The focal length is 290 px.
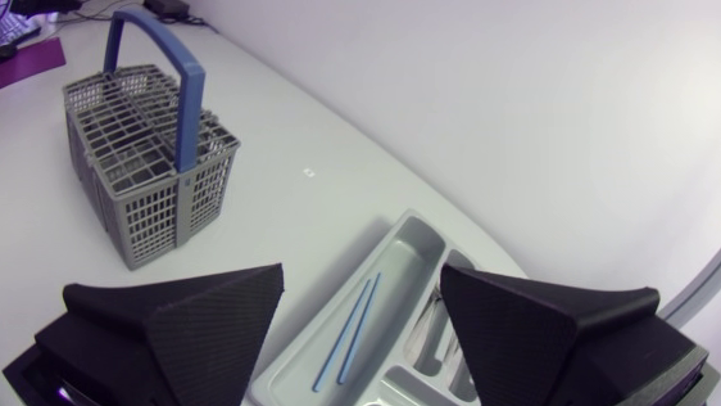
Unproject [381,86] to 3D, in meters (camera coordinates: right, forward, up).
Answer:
(0.050, 0.663, 0.279)

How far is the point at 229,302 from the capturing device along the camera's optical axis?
6.7 centimetres

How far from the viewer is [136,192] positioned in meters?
0.174

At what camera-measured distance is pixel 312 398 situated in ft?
0.790

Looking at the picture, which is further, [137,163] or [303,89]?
[303,89]

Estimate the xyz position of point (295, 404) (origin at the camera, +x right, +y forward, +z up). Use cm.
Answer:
(-6.3, 22.9, -19.5)

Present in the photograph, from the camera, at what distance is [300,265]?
1.178 ft

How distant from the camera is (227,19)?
30.14 inches

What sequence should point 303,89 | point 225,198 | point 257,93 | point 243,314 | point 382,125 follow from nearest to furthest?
1. point 243,314
2. point 225,198
3. point 257,93
4. point 382,125
5. point 303,89

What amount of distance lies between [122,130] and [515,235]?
778mm

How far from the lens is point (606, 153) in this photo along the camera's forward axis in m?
0.477

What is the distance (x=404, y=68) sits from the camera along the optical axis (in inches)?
24.39

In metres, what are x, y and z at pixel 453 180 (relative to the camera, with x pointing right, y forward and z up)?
(0.224, 0.679, 0.054)

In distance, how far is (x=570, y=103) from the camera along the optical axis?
48.3 cm

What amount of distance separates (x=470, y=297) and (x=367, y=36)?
2.257 ft

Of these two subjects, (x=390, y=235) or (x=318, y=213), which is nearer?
(x=390, y=235)

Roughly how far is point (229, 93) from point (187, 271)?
0.441 m

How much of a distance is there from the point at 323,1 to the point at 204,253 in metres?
0.668

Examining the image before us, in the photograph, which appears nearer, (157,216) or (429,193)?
(157,216)

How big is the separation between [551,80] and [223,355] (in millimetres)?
681

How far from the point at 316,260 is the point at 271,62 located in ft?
2.164

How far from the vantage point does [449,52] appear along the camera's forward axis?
1.841 feet

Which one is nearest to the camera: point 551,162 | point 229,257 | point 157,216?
point 157,216
